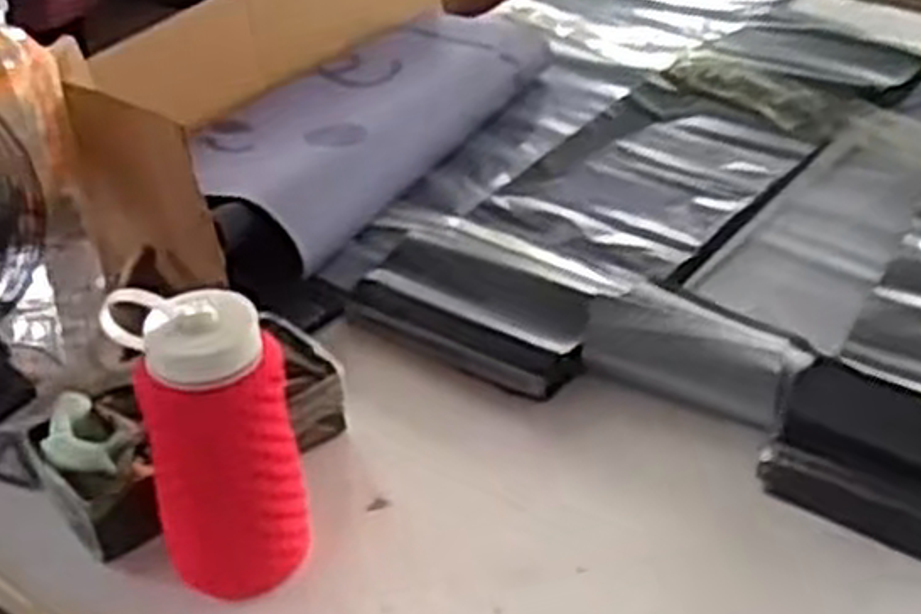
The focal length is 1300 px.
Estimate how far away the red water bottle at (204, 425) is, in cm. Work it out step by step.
Edge pixels: (151, 290), (243, 601)
True size ≈ 21.3 cm
Size in the image = √((243 - 151)² + (601 - 290)²) = 324 px
Depth = focal length × true size / size in the image = 1300 × 21.3 / 324 = 85.5 cm
